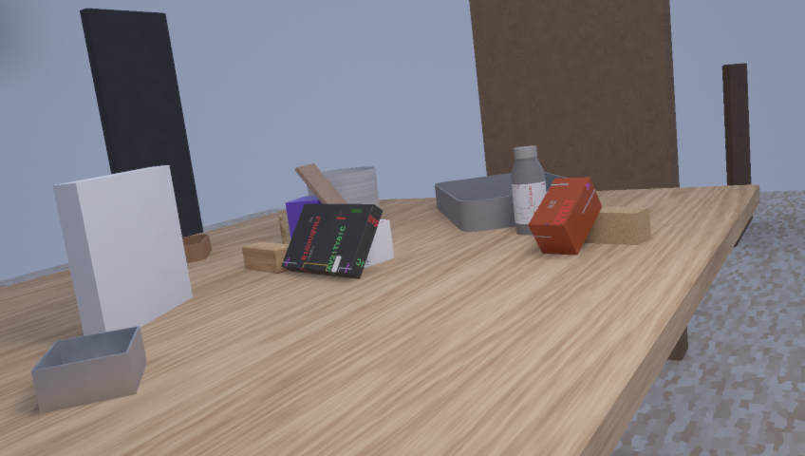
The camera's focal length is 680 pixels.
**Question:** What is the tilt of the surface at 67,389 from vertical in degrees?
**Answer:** 0 degrees

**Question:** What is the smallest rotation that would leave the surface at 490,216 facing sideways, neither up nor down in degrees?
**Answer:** 0 degrees

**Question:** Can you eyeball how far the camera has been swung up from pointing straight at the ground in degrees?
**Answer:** 80 degrees

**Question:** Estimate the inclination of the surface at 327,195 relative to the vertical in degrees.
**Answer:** 35 degrees

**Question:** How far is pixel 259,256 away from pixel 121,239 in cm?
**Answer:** 23.0 centimetres

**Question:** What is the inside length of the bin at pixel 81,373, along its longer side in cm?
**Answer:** 7.0 centimetres

